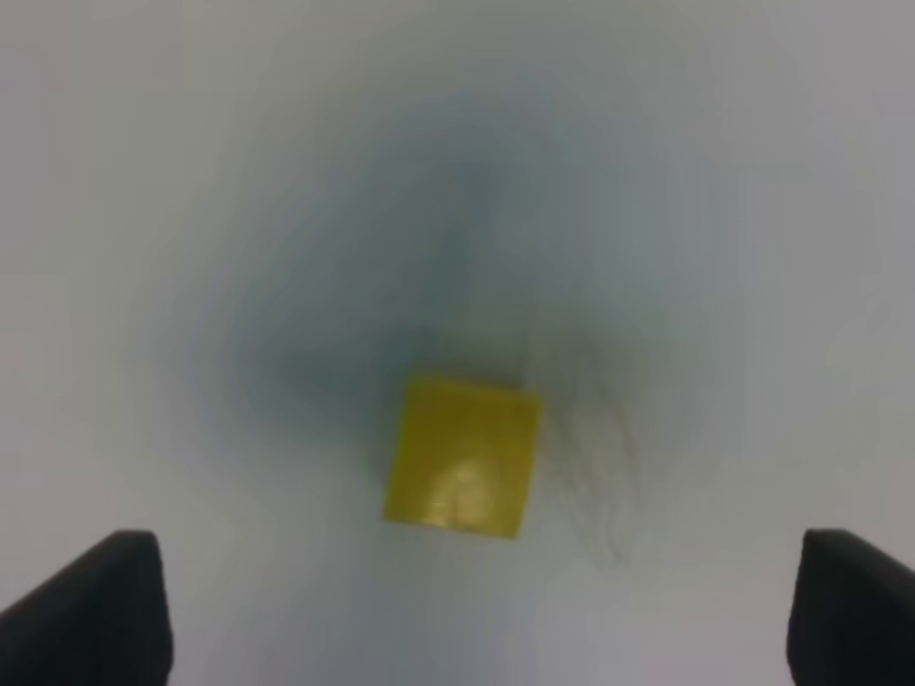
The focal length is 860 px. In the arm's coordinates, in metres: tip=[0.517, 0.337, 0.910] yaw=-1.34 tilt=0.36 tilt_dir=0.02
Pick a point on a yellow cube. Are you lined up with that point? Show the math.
Yellow cube: at (468, 435)
Spot straight below the gripper: (440, 432)
Error right in the picture ≈ 0.007 m
Error up in the picture ≈ -0.001 m
Picture right, in the arm's axes = (cos(yaw), sin(yaw)) = (cos(-1.34), sin(-1.34)) = (0.229, -0.973)
Picture up, in the arm's axes = (-sin(yaw), cos(yaw)) = (0.973, 0.229)
Move = error right × picture right + error up × picture up = 0.007 × (0.229, -0.973) + (-0.001) × (0.973, 0.229) = (0.001, -0.007) m
Goal = tip + move = (0.517, 0.337) + (0.001, -0.007) = (0.518, 0.330) m
Distance to move = √(0.001² + (-0.007)²) = 0.007 m
Lined up (within 0.02 m)? 0.007 < 0.02, so yes
